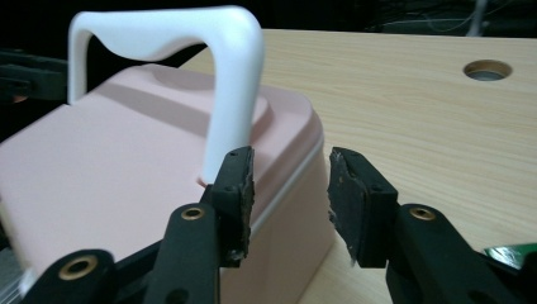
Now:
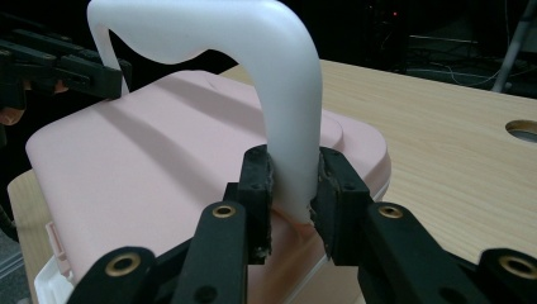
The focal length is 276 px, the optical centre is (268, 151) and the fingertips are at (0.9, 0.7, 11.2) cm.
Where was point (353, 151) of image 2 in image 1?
[283, 120]
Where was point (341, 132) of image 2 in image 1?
[266, 106]
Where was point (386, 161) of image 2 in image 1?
[314, 125]
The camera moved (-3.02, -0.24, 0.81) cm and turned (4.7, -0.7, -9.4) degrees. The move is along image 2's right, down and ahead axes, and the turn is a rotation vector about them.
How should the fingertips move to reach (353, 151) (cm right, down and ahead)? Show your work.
Same point in image 1: (283, 120)
Lens distortion: small
Without the rotation = (283, 120) rotated by (-4.7, 0.7, 9.4) degrees = (289, 146)
Disparity in x = 289 - 353 = -64 px
Pixels from centre = 289 - 268 = 21 px
Depth = (focal length · move right - pixels from centre · move ahead) / disparity = (276 · (-3.02) - 21 · 0.81) / (-64) = (-833.52 - 17.01) / (-64) = -850.53 / (-64) = 13.3 cm
Right of the camera = (x - centre x) · depth / focal length = (353 - 268) · 13.3 / 276 = 4.1 cm
Down from the camera = (y - centre y) · depth / focal length = (151 - 151) · 13.3 / 276 = 0.0 cm
From the fingertips = (right, down, depth) - fingertips = (4.1, 0.0, 13.3) - (0.9, 0.7, 11.2) = (3.2, -0.7, 2.1) cm
Would closing now pinch that exact spot? no
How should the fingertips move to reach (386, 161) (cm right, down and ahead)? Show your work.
Same point in image 1: (314, 125)
Lens distortion: small
Without the rotation = (314, 125) rotated by (-4.7, 0.7, 9.4) degrees = (319, 156)
Disparity in x = 319 - 386 = -67 px
Pixels from centre = 319 - 268 = 51 px
Depth = (focal length · move right - pixels from centre · move ahead) / disparity = (276 · (-3.02) - 51 · 0.81) / (-67) = (-833.52 - 41.31) / (-67) = -874.83 / (-67) = 13.1 cm
Right of the camera = (x - centre x) · depth / focal length = (386 - 268) · 13.1 / 276 = 5.6 cm
Down from the camera = (y - centre y) · depth / focal length = (161 - 151) · 13.1 / 276 = 0.5 cm
From the fingertips = (right, down, depth) - fingertips = (5.6, 0.5, 13.1) - (0.9, 0.7, 11.2) = (4.7, -0.2, 1.9) cm
Would closing now pinch that exact spot? no
